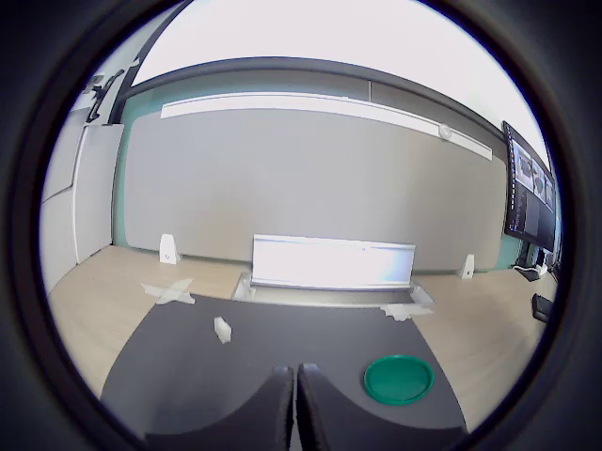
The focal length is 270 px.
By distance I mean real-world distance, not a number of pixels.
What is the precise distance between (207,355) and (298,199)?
32.4cm

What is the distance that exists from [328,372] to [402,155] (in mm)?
410

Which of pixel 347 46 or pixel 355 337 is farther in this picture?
pixel 347 46

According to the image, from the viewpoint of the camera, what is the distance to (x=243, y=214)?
489mm

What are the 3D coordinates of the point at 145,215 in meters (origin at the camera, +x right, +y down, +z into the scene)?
(-0.348, -0.038, 0.478)

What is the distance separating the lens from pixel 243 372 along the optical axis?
23.7cm

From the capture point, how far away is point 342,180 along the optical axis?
1.574 feet

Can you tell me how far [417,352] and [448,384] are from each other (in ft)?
0.285

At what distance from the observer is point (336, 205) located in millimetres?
491

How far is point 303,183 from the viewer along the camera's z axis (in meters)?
0.479

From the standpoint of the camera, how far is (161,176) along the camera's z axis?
45.9 centimetres

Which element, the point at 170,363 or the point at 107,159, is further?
the point at 107,159

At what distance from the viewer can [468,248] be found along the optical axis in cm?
52.7

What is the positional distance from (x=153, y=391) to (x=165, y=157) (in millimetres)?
452

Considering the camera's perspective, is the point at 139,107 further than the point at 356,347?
Yes

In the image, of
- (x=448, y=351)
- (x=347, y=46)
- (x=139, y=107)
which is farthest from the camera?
(x=139, y=107)

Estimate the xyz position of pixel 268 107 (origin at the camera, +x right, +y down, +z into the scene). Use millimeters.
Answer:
(-65, -234, 440)

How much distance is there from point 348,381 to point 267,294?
0.843 feet

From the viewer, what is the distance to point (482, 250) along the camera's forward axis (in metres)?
0.530

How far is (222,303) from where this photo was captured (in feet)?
1.238

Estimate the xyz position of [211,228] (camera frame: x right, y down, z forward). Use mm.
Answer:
(-179, -8, 493)

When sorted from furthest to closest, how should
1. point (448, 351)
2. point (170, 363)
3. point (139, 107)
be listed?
point (139, 107) → point (448, 351) → point (170, 363)

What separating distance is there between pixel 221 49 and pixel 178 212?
0.389 m
